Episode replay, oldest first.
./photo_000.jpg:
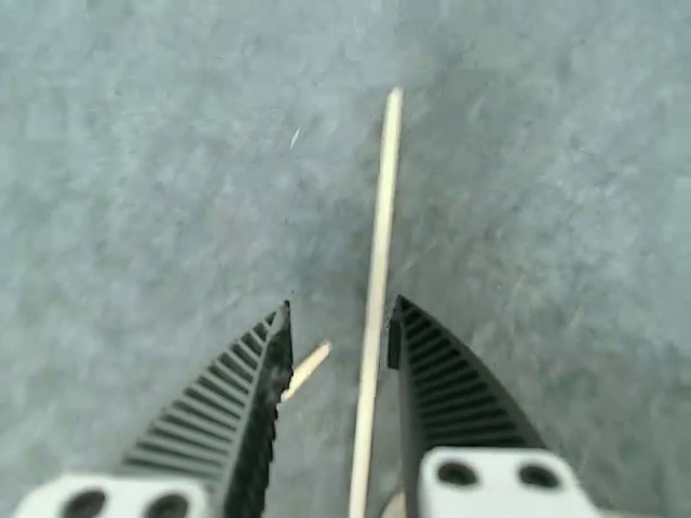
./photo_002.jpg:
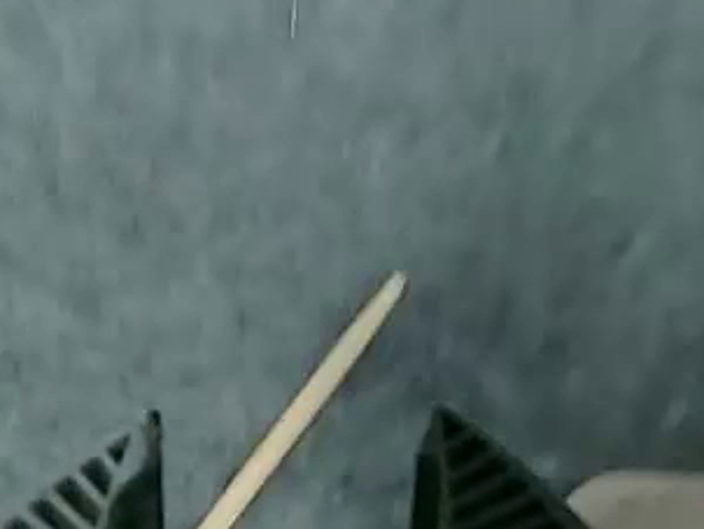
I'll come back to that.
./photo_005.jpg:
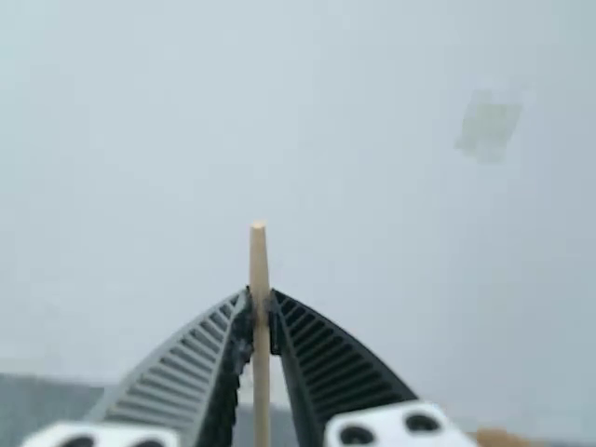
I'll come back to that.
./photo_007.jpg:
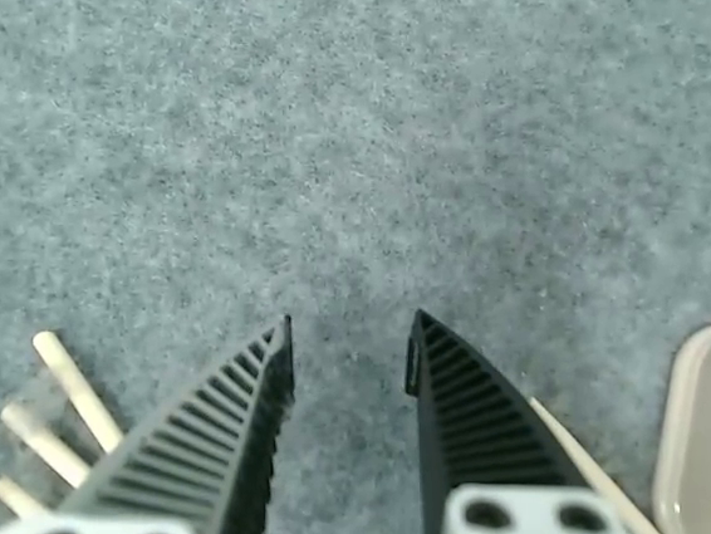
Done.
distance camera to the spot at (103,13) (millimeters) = 170
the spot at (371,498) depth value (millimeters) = 155
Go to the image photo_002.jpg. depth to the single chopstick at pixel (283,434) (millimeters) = 225
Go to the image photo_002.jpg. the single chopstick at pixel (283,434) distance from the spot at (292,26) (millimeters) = 95
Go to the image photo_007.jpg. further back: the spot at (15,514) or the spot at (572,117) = spot at (572,117)
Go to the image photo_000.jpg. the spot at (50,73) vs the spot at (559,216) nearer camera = spot at (50,73)
